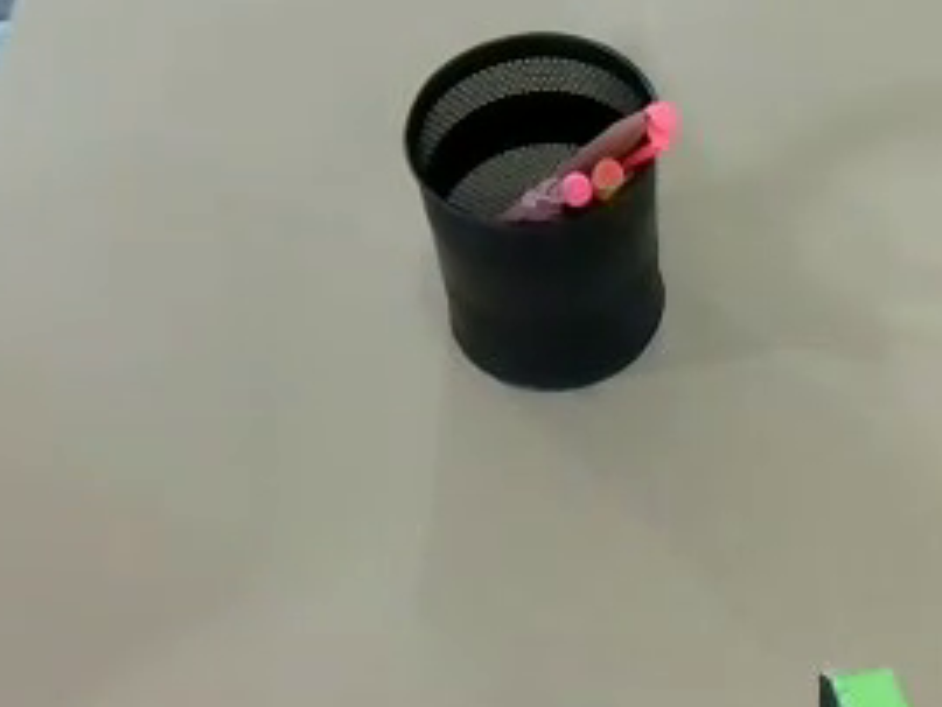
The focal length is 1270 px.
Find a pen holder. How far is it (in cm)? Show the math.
Location: (558, 302)
Edge pixels: (525, 36), (544, 385)
Span in pixels = √((544 - 525)² + (385 - 36)²) = 350 px
Physical span ≈ 12.3 cm
Depth = focal length × physical span / span in pixels = 1270 × 12.3 / 350 = 44.6 cm
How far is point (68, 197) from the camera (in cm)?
55.0
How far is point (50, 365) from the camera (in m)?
0.50
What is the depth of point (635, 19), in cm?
55.1
